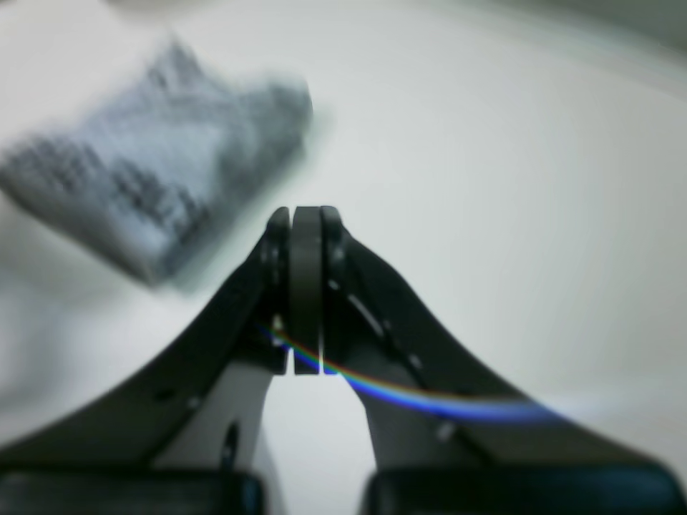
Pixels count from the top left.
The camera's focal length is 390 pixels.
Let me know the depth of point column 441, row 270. 30.0 cm
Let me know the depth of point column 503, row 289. 29.6 cm
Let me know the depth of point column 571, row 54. 45.4 cm
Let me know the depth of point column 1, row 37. 39.3 cm
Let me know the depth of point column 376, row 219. 31.9 cm
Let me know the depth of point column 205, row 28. 42.6 cm
